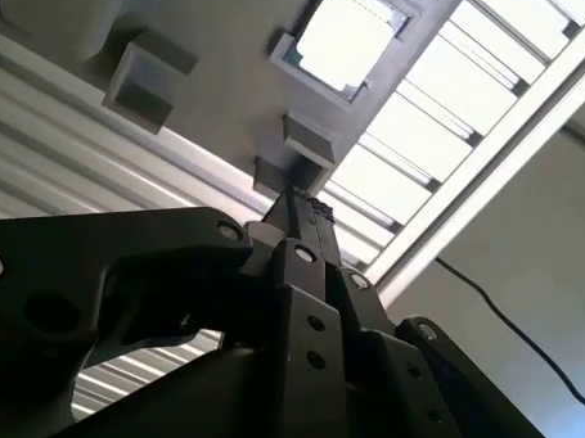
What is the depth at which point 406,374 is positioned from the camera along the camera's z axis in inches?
3.49

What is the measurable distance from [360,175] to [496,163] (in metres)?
0.090

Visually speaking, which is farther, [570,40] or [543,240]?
[543,240]

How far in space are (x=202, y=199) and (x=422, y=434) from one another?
28.7cm

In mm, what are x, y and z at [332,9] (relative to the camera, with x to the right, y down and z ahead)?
(21, -110, 270)

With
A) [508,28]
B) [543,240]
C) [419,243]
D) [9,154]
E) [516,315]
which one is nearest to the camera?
[508,28]

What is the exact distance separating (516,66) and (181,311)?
28.2 cm

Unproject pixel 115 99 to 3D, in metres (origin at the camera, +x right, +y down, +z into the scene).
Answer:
(-0.093, -0.062, 0.266)

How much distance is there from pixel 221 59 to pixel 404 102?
114mm

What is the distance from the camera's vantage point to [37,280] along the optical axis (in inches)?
2.81

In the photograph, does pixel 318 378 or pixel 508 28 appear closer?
pixel 318 378

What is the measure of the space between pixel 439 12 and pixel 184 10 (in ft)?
0.458

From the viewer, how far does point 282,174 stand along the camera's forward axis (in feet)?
1.066

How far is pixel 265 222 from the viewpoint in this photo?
149 millimetres

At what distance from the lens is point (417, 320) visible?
0.388 feet

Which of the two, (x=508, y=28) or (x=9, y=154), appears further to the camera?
(x=9, y=154)

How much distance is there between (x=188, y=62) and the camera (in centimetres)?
28.7

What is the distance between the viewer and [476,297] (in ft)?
4.798

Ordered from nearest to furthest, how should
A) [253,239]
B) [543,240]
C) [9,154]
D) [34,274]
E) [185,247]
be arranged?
1. [34,274]
2. [185,247]
3. [253,239]
4. [9,154]
5. [543,240]

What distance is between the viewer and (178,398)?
7.1cm

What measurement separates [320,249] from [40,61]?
0.806ft

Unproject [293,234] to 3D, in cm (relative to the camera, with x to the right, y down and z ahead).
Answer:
(0.0, 0.4, 13.5)

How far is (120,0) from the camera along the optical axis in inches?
6.17
